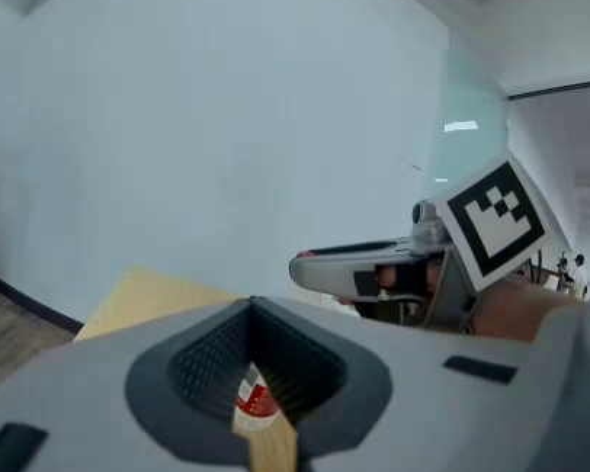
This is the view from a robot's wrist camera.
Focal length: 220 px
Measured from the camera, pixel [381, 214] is one thousand one hundred fifteen millimetres away.
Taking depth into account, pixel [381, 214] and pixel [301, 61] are eight hundred nineteen millimetres apart.
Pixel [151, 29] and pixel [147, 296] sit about one thousand sixteen millimetres from each other.
